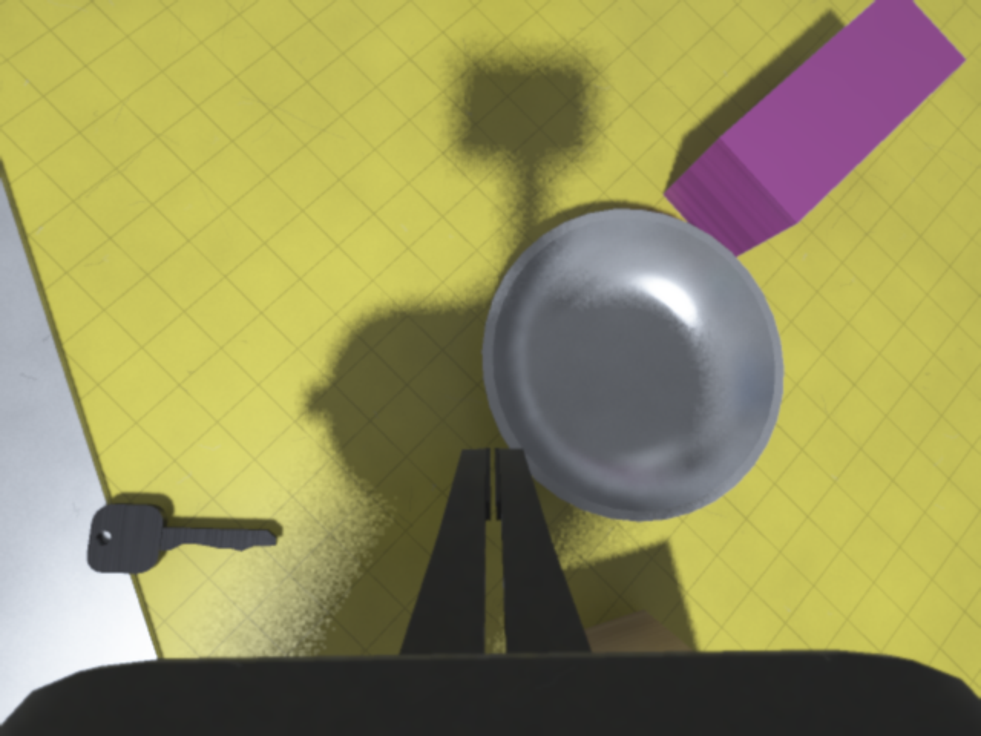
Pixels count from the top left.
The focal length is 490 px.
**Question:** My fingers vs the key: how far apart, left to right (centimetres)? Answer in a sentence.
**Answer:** With respect to the gripper tips, the lateral displacement of the key is 9.8cm to the left.

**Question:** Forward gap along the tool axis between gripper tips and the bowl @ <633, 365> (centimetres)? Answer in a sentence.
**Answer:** Only counting the approach direction, the bowl is forward of the fingertip plane by 5.1cm.

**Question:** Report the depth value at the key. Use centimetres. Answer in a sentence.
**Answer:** In this image, the depth of the key is roughly 14.4cm.

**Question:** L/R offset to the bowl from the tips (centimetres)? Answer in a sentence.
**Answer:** Measured left/right from the fingertips, the bowl sits 4.9cm to the right.

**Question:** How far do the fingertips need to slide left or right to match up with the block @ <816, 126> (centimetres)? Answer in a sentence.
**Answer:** Laterally, the block @ <816, 126> lies away from the gripper tips by 10.0cm to the right.

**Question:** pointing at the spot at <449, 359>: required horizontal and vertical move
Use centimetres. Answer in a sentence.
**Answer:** To face the spot at <449, 359> head-on, the hand should translate 1.4cm to the left and 0.5cm up.

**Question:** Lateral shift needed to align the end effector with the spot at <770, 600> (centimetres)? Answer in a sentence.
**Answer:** Relative to the jaws, the side-to-side position of the spot at <770, 600> is 9.6cm to the right.

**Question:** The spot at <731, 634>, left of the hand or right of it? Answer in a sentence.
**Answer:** For alignment with the spot at <731, 634>, the direction of travel is right.

